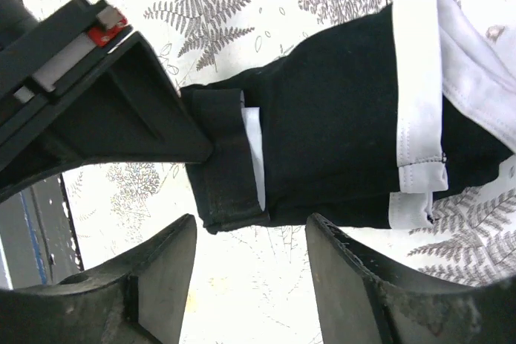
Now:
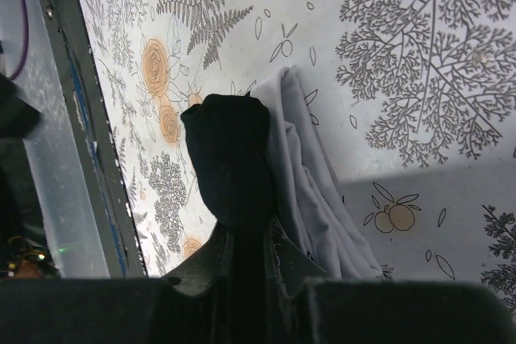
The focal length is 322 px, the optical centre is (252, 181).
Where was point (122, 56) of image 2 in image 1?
hidden
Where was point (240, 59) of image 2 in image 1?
[238, 65]
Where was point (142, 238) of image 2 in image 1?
[83, 237]
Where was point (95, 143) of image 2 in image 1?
hidden
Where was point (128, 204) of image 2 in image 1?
[65, 204]
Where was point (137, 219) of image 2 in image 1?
[79, 219]
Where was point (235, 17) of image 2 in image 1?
[236, 33]
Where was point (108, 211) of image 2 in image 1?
[27, 216]
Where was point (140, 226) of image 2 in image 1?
[83, 226]
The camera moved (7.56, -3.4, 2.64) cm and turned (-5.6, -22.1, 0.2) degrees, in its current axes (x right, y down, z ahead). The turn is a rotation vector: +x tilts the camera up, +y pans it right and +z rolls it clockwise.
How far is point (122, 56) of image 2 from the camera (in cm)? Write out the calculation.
In image 1: hidden, so can't triangulate
Estimated depth ≈ 26.7 cm
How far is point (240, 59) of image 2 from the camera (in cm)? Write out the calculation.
In image 1: (238, 65)
Lens distortion: small
Without the rotation = (238, 65) rotated by (5.6, 22.1, -0.2) degrees = (369, 19)
Disparity in x = 369 - 240 = 129 px
Pixels from centre = 369 - 252 = 117 px
Depth = (focal length * move right - pixels from centre * move ahead) / disparity = (322 * 7.56 - 117 * 2.64) / 129 = (2434.32 - 308.88) / 129 = 2125.44 / 129 = 16.5 cm
